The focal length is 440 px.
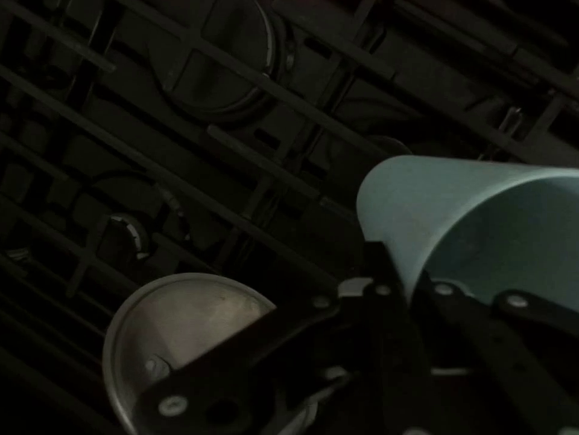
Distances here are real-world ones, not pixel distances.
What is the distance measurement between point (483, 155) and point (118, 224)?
333 mm

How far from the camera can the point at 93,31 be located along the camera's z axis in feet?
1.336

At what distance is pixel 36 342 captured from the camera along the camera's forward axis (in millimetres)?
448

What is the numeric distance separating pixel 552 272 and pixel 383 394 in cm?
13.7

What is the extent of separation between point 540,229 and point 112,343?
358 millimetres

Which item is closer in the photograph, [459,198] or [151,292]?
[459,198]

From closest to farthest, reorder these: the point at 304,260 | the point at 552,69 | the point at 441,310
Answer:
the point at 441,310 → the point at 552,69 → the point at 304,260

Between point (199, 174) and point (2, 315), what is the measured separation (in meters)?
0.247

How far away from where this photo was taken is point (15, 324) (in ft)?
1.484

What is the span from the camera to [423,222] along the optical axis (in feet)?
0.458

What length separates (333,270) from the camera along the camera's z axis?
1.251 ft

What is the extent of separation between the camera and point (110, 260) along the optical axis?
0.417 metres

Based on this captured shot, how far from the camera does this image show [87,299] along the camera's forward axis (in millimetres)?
439

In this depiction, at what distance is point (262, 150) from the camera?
0.397 meters

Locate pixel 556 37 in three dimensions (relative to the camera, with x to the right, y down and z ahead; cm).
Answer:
(18.8, -12.7, 30.5)

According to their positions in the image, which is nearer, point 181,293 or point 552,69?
point 552,69

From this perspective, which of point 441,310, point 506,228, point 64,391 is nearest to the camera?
point 441,310

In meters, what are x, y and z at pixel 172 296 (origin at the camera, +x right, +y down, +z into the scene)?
(-0.100, 0.068, 0.383)

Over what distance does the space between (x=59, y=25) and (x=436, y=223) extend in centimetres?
41.8

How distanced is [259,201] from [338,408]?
0.903 ft

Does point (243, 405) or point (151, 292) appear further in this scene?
point (151, 292)

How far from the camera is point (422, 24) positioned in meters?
0.346

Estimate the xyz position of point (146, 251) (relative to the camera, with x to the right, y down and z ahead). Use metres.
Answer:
(-0.137, 0.033, 0.432)
